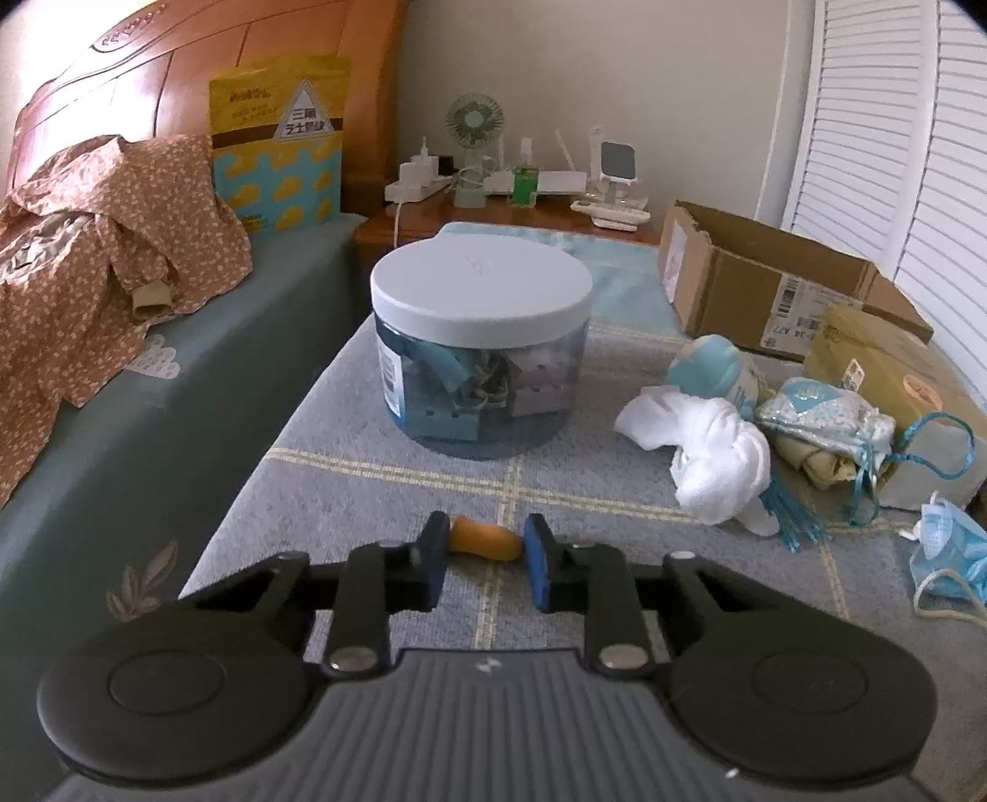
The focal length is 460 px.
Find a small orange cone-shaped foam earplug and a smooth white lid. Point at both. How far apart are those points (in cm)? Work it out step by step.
Small orange cone-shaped foam earplug: at (491, 541), depth ≈ 15.1 cm
Smooth white lid: at (461, 290), depth ≈ 17.6 cm
Difference across the image ≈ 9.2 cm
Depth difference = 17.6 − 15.1 = 2.5 cm
Straight-line distance = √(difference across the image² + depth difference²) = √(9.2² + 2.5²) = 9.5 cm
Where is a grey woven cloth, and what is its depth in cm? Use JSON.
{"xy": [340, 480], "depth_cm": 18.9}
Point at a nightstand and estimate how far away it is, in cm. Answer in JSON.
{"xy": [423, 218], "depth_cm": 68.3}
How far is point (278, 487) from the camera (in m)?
0.184
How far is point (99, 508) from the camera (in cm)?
29.5
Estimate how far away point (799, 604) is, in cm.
6.3
